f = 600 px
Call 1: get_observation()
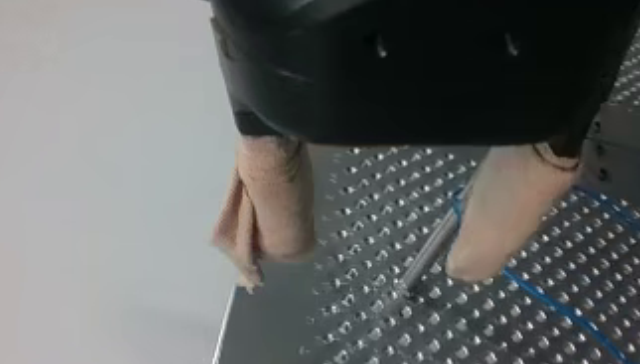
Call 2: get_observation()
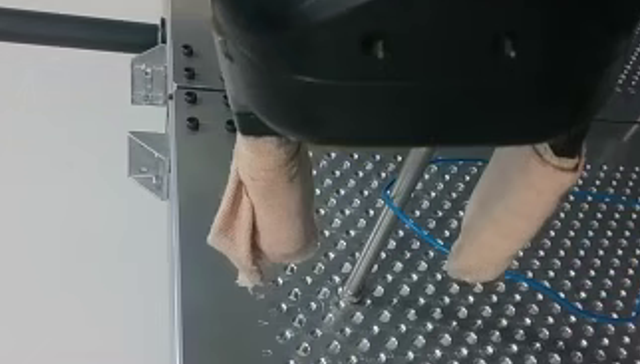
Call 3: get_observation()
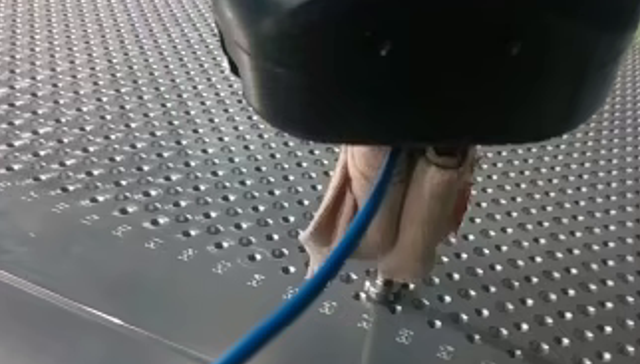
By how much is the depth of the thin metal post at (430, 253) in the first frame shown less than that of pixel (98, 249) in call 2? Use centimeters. 63.7
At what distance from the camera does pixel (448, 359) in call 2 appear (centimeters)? 39.8
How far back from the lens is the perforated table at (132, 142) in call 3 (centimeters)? 40.8
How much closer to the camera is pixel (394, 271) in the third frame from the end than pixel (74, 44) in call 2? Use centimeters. 16.0
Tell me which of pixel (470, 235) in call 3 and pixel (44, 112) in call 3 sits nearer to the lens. pixel (470, 235) in call 3
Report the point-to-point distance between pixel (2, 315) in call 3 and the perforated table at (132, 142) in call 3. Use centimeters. 16.1
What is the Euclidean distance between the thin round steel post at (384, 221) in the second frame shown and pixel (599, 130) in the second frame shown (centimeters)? 37.7
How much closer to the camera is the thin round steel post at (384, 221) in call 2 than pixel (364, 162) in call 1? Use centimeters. 12.2
